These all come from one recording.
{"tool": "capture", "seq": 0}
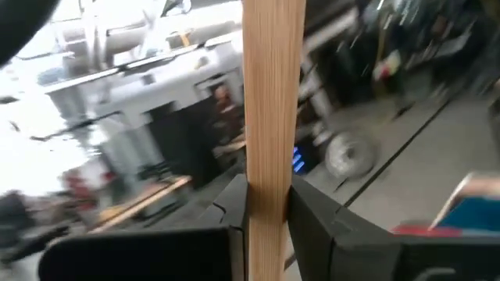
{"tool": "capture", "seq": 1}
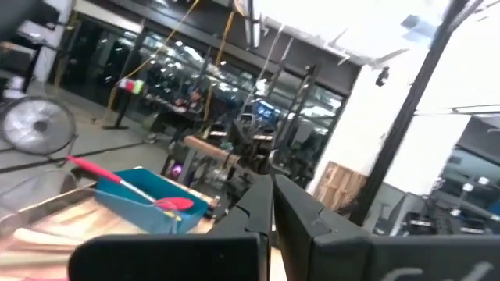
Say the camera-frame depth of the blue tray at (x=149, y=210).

approx. 0.6 meters

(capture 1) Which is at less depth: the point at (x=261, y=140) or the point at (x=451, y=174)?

the point at (x=261, y=140)

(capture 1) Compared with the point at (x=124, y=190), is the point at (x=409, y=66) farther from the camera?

yes

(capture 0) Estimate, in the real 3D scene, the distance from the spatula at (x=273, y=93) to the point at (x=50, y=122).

approx. 3.2 meters

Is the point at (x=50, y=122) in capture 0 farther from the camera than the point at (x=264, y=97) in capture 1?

no

